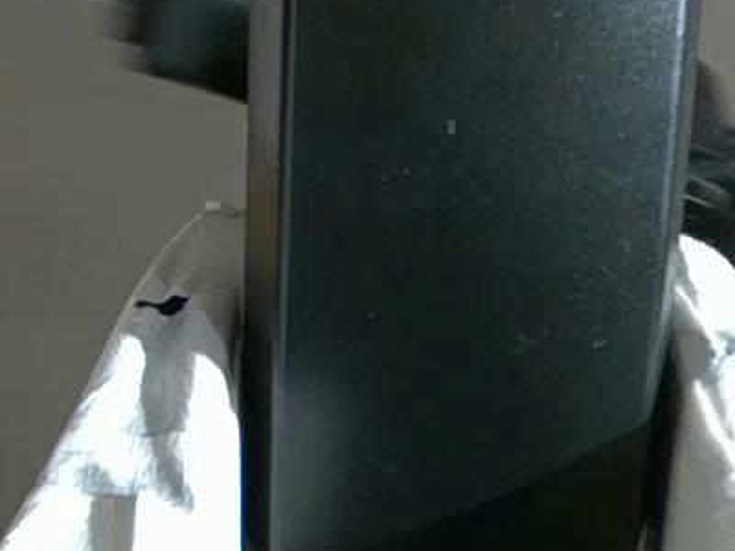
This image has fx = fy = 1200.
If I drew a straight line from the spot at (x=17, y=300) to the spot at (x=46, y=419), how long would it be, in m?
Answer:
0.119
Determine whether the spot at (x=17, y=300) is positioned at a distance of less than 2 metres from the camera.
Answer:
Yes.
Let me know the depth of the spot at (x=46, y=419). Measure in m.
Answer:
1.137
What's the depth to the spot at (x=61, y=197), in m?
Answer:
1.091
Is the spot at (x=52, y=276) more than 0.6 metres from where the picture was taken?
Answer:
Yes.
